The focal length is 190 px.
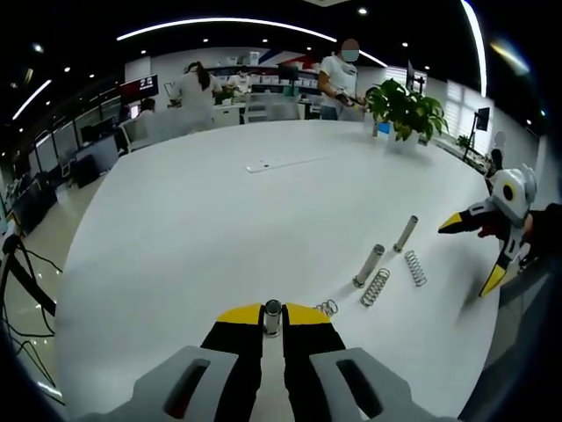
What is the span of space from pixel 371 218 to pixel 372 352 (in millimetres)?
215

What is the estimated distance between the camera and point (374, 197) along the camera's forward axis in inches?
13.28

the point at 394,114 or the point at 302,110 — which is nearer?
the point at 394,114

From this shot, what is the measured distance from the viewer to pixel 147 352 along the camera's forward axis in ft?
0.37

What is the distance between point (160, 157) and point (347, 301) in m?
0.68

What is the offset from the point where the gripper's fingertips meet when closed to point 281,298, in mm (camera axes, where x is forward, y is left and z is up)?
(63, -2, -23)

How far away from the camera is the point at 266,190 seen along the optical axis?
0.34 metres

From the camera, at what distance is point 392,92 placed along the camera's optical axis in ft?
1.69

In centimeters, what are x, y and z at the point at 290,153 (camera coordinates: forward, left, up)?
(51.5, -4.0, 18.8)

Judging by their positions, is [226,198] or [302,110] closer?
[226,198]

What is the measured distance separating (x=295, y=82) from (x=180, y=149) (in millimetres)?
3881

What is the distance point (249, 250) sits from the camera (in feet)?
0.76

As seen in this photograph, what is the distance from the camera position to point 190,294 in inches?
6.90

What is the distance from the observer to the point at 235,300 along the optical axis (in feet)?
0.57

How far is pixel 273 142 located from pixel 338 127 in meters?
0.58

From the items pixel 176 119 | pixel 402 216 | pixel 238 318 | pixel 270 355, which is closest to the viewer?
pixel 238 318

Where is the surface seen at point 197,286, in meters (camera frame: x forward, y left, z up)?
(0.185, 0.088, -0.075)

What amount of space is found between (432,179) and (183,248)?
71.1cm

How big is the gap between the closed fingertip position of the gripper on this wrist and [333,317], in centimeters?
7.9

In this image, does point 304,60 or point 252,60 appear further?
point 304,60

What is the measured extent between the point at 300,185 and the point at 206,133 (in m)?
0.67

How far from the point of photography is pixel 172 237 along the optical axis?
0.792 feet

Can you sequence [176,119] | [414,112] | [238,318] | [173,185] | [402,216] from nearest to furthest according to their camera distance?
[238,318] → [402,216] → [173,185] → [414,112] → [176,119]

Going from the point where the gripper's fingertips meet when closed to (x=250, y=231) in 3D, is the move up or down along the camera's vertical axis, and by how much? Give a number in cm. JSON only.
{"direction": "up", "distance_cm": 4.0}

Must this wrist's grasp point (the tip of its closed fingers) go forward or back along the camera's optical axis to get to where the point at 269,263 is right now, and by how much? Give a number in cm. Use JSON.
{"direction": "forward", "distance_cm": 9.9}

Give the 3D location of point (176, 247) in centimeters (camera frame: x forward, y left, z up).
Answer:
(22.7, 13.8, -4.0)

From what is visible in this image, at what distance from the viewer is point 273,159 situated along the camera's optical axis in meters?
0.47
